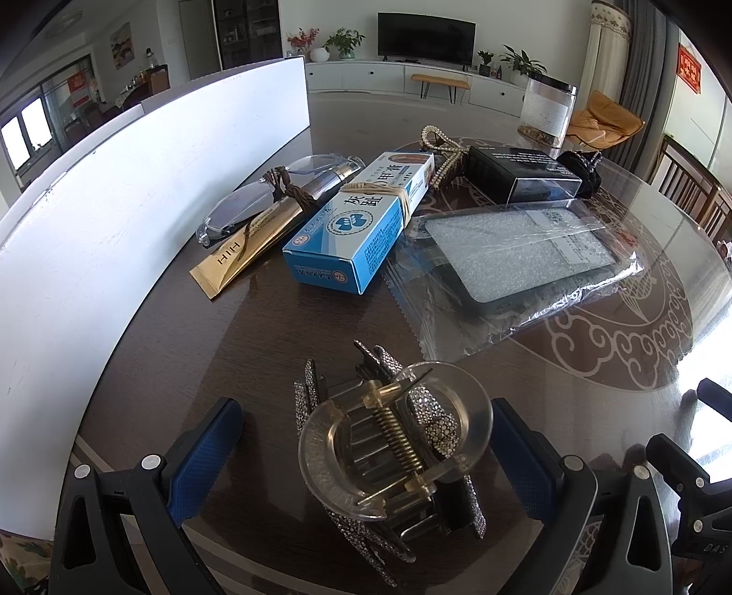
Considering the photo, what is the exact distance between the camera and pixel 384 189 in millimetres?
164

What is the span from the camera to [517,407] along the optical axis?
0.366 feet

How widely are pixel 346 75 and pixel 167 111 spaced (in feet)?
9.499

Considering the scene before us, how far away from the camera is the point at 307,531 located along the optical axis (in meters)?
0.080

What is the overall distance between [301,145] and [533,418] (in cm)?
31.9

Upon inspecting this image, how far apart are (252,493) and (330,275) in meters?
0.104

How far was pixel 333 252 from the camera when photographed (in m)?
0.129

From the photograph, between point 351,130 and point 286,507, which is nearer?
point 286,507

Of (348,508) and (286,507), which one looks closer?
(348,508)

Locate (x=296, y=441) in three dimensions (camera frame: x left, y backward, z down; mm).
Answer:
(28, -104, 58)

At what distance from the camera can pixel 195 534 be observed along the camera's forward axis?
0.238 feet

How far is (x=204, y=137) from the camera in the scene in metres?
0.170

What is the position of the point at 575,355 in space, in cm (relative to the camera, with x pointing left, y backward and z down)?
(-11.8, -12.7, 3.0)

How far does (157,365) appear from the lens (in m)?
0.122

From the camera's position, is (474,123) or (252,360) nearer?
(252,360)

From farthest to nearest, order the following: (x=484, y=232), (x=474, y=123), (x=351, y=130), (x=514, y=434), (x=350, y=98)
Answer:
(x=350, y=98) > (x=474, y=123) > (x=351, y=130) > (x=484, y=232) > (x=514, y=434)

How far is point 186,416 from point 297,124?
0.330m

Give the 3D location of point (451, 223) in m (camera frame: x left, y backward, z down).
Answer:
(-0.055, -0.176, -0.048)

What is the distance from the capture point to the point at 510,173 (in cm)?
18.1

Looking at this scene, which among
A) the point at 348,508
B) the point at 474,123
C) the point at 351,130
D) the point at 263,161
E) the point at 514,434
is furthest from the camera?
the point at 474,123

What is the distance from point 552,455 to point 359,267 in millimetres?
108

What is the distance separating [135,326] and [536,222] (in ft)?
0.925

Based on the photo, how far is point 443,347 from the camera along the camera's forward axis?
13.1 centimetres
